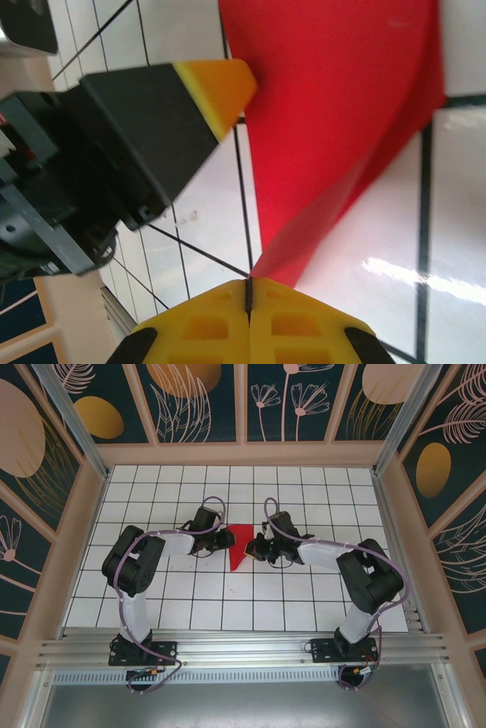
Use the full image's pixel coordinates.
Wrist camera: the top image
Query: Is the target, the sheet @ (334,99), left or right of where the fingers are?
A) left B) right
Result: B
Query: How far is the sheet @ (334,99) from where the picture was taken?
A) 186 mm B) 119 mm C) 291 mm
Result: B
